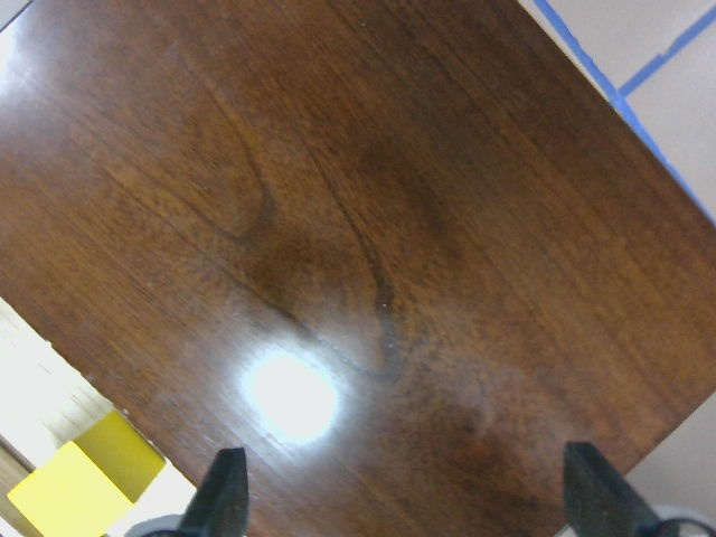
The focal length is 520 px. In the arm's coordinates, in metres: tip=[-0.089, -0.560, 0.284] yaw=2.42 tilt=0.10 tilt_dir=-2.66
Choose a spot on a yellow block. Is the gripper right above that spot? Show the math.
Yellow block: pixel (68, 498)
Going straight down, the gripper lands at: (382, 391)
Error right in the picture: about -0.167 m
Error up in the picture: about -0.062 m
Picture right, in the arm's axes = (cos(yaw), sin(yaw)) = (cos(2.42), sin(2.42)) = (-0.751, 0.661)
Picture up, in the arm's axes = (-sin(yaw), cos(yaw)) = (-0.661, -0.751)
Move = error right * picture right + error up * picture up = -0.167 * (-0.751, 0.661) + (-0.062) * (-0.661, -0.751) = (0.166, -0.064) m
Target = tip + move = (-0.089, -0.560) + (0.166, -0.064) = (0.077, -0.624) m
Distance to move = sqrt(0.166^2 + (-0.064)^2) = 0.178 m
Lined up (within 0.02 m)? 0.178 >= 0.02, so no
